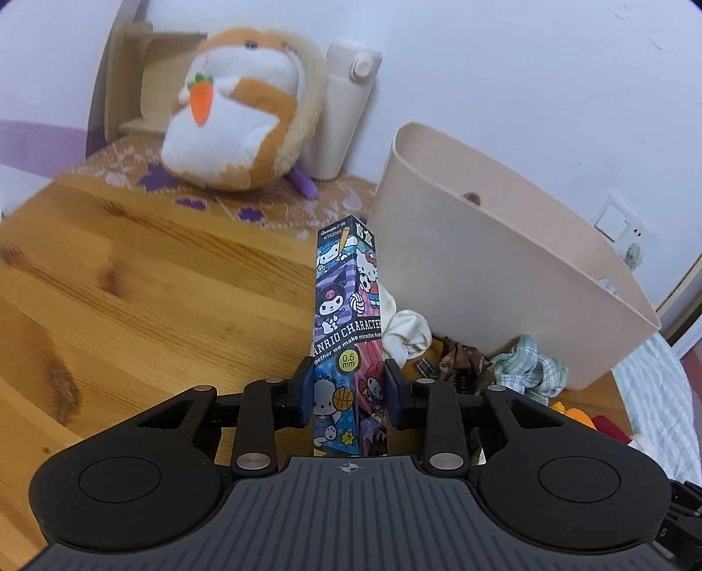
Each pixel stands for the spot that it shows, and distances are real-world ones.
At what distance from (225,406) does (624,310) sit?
25.9cm

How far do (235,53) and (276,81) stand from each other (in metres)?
0.049

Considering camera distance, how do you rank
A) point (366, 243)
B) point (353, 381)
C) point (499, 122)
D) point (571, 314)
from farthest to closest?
1. point (499, 122)
2. point (571, 314)
3. point (366, 243)
4. point (353, 381)

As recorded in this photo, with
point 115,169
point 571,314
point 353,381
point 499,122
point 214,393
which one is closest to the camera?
point 214,393

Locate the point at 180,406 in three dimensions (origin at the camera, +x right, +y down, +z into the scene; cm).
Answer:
(-5.0, 3.5, 8.3)

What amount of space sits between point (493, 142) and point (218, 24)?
0.419 meters

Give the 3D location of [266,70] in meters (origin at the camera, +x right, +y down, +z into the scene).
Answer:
(-0.074, -0.193, 0.239)

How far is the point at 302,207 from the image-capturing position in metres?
0.340

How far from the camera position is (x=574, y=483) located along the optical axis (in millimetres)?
45

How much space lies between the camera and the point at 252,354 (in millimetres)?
198

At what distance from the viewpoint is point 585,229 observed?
13.24 inches

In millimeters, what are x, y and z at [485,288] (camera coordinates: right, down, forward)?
(89, 1, 204)

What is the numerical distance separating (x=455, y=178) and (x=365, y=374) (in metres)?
0.301

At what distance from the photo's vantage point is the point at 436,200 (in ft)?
0.590

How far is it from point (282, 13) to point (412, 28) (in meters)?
0.167

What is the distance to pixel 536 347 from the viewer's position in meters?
0.224

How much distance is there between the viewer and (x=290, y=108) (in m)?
0.259

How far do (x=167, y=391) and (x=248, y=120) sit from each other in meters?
0.219

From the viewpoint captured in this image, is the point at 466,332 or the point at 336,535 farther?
the point at 466,332

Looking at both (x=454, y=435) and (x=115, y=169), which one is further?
(x=115, y=169)

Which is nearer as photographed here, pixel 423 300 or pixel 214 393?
pixel 214 393

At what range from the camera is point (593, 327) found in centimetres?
19.7

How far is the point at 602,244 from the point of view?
12.67 inches
